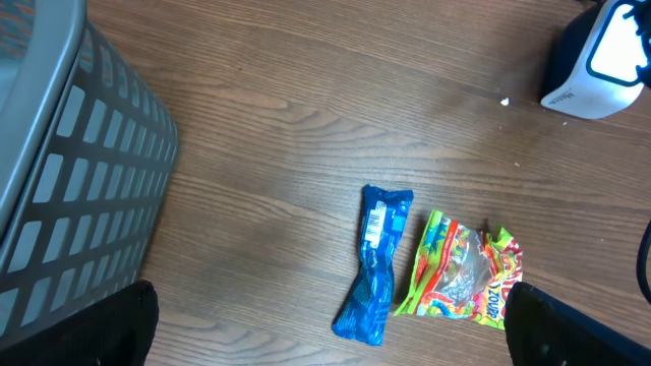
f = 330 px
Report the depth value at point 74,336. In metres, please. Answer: I'd estimate 0.067m.
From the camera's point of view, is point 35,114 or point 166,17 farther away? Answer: My answer is point 166,17.
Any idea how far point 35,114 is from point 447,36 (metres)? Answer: I get 0.443m.
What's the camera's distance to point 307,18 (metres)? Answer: 0.423m, roughly.
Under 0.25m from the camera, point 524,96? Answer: Nope
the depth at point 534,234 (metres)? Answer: About 0.433m from the camera.
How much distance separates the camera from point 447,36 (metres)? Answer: 0.437m, roughly.
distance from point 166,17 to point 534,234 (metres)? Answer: ~0.549m
